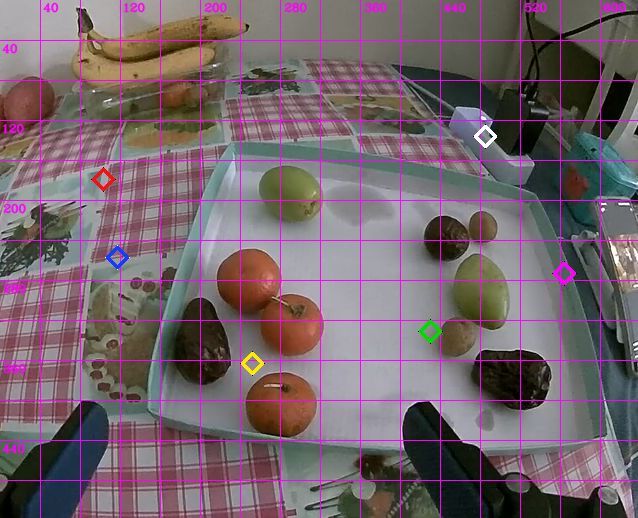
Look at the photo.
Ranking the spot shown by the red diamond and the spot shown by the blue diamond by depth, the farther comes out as the spot shown by the red diamond.
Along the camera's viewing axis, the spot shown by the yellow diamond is 8.3 in out.
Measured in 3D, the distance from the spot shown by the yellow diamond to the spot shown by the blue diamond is 5.4 in.
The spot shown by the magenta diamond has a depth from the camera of 10.5 in.
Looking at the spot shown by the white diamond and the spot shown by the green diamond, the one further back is the spot shown by the white diamond.
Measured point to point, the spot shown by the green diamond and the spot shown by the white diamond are 10.4 in apart.
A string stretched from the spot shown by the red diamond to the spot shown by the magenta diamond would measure 16.6 in.
